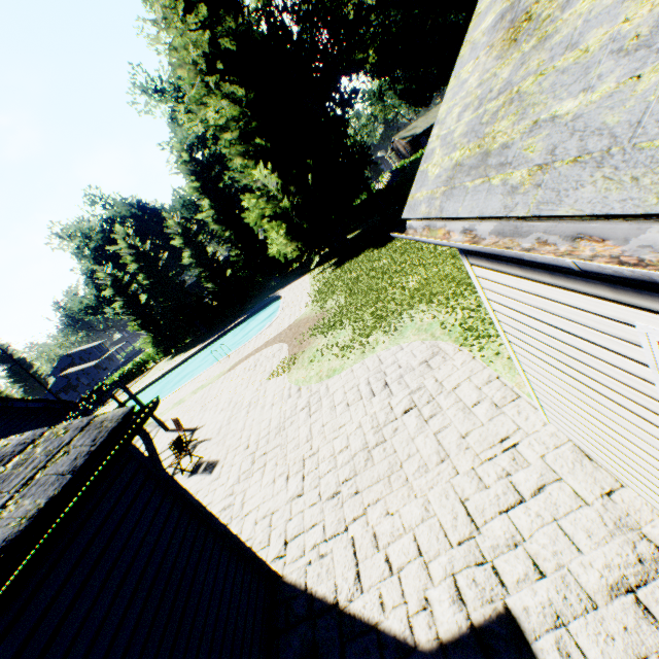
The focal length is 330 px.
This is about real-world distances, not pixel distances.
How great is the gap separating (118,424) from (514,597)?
4747 millimetres

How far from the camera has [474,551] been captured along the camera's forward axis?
3900 millimetres

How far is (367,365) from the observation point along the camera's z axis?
920 centimetres

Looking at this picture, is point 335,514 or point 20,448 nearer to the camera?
point 20,448

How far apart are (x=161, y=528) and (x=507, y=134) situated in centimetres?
531

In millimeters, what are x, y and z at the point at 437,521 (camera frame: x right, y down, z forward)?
(1453, 2593, 4449)

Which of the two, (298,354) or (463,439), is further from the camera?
(298,354)

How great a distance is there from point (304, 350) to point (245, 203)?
19.0 metres

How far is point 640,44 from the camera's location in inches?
58.6

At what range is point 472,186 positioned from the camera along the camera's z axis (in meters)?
2.67

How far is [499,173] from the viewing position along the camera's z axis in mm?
2326

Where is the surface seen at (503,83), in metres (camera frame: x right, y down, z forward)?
(1.39, -1.96, 2.63)

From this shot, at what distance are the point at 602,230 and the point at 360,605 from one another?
4786 millimetres

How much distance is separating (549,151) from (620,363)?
5.32ft

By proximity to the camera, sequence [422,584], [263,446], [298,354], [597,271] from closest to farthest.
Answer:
[597,271] < [422,584] < [263,446] < [298,354]

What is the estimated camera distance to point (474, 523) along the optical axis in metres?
4.15

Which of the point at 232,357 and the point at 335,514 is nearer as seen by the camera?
the point at 335,514

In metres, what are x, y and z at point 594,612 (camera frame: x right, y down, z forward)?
(2.37, 2.53, 2.95)

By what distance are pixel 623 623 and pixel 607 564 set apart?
1.50 feet

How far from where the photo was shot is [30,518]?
2730 mm

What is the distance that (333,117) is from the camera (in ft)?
83.5

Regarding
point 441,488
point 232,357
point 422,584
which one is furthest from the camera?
point 232,357

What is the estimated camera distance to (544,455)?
4.34 meters
